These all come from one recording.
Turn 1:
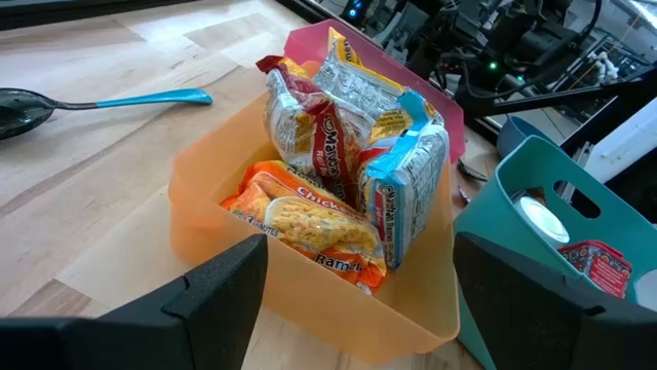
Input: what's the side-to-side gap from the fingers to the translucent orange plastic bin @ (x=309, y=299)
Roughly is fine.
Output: 23 millimeters to the left
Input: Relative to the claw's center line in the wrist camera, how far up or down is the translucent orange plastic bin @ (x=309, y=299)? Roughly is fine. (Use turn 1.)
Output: 75 millimeters down
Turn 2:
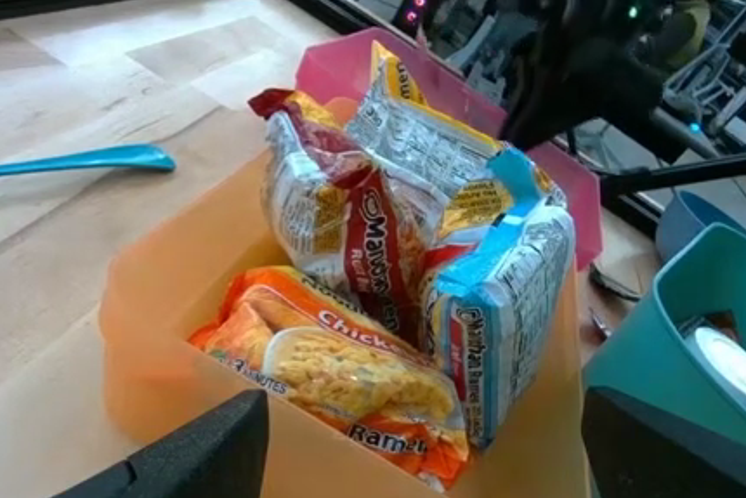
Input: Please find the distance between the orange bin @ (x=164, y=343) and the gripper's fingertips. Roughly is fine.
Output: 98 millimeters
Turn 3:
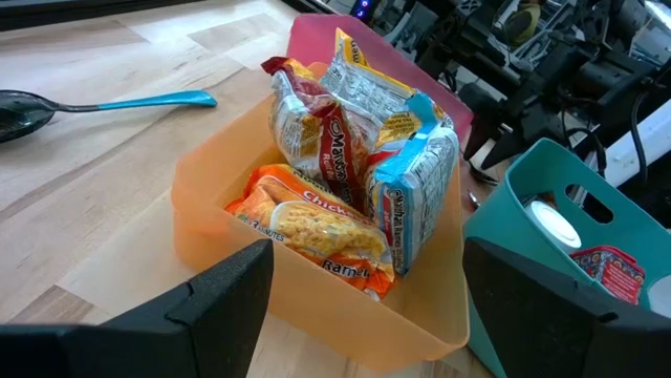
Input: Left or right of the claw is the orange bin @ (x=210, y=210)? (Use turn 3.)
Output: left
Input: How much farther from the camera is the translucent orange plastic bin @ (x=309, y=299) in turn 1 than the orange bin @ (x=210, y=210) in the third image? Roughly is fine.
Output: 26 millimeters
